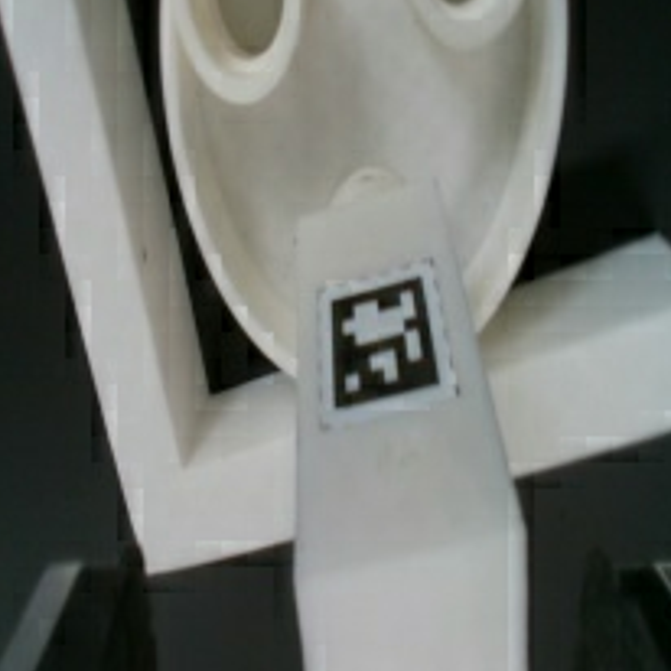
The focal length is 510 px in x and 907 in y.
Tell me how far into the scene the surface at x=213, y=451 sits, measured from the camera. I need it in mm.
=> 162
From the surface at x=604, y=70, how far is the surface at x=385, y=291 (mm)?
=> 93
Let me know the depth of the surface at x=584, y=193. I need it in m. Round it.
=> 0.16
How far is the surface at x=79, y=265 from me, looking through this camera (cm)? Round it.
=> 15
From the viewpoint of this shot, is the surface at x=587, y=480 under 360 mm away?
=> Yes
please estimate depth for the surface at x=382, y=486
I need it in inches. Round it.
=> 3
